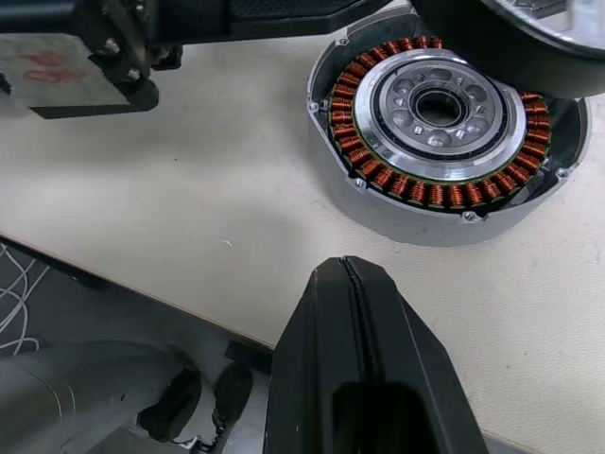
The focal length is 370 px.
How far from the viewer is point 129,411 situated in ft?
1.22

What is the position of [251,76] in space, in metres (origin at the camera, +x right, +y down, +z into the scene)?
(-0.022, -0.072, 0.176)

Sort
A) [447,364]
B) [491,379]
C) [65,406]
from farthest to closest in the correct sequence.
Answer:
[65,406] → [491,379] → [447,364]

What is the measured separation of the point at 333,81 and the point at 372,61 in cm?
1.7

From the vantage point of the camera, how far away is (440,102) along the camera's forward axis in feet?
0.46

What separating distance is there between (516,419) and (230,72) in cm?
17.9

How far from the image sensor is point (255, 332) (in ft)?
0.43

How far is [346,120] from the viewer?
0.14 metres

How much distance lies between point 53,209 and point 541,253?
19.4 centimetres

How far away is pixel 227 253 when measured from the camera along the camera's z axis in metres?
0.14

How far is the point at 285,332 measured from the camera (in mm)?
73

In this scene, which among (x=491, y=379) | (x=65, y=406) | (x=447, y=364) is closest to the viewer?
(x=447, y=364)

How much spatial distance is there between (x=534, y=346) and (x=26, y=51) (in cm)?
16.1

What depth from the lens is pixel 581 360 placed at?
0.12m

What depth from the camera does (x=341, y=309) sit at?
0.231 feet

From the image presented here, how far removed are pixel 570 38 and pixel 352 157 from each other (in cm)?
7.1

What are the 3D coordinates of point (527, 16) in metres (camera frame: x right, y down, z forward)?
(0.041, -0.038, 0.066)

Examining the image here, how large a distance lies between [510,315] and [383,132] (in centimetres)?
7.7

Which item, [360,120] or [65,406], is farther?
[65,406]

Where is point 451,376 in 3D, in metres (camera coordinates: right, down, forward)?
(0.025, 0.025, 0.061)

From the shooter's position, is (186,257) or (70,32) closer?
(70,32)

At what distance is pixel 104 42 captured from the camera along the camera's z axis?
0.07 meters
